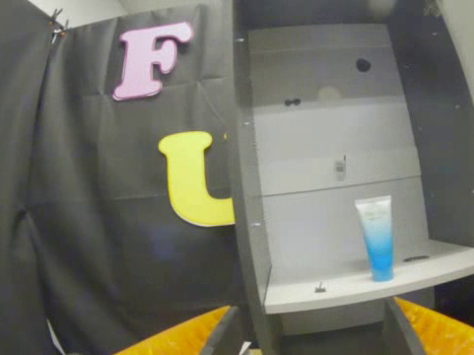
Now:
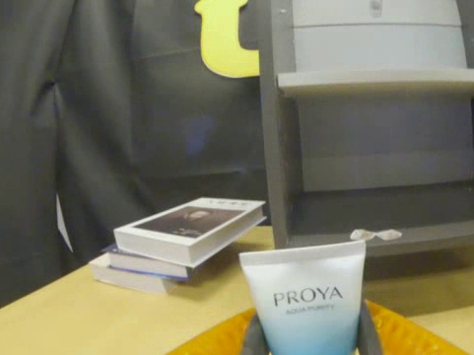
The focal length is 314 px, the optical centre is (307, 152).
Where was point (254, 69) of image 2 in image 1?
[228, 218]
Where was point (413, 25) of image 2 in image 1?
[376, 183]
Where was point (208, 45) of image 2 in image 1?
[176, 192]
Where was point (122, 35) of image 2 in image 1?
[89, 168]
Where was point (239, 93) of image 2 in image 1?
[214, 242]
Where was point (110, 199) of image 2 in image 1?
[99, 324]
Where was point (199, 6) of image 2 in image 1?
[163, 144]
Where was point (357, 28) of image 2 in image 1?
[322, 190]
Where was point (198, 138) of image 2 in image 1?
[176, 280]
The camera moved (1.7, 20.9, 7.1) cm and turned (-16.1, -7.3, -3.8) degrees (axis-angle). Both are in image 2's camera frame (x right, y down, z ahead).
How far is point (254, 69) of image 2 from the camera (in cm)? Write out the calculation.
Match in image 1: (228, 218)
Lens distortion: too large to triangulate
Depth by eye: about 85.9 cm
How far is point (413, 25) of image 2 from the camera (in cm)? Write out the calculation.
Match in image 1: (376, 183)
Lens distortion: too large to triangulate
Depth by eye: about 61.8 cm
